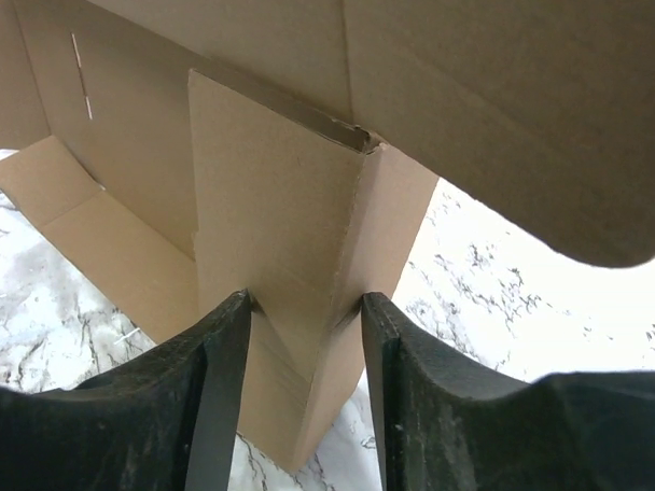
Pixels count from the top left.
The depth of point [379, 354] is 106mm.
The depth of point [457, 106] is 70mm.
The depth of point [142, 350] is 260mm.
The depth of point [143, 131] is 231mm.
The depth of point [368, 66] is 78mm.
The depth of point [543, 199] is 68mm.
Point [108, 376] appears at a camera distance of 78mm.
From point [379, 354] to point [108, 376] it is 61mm.
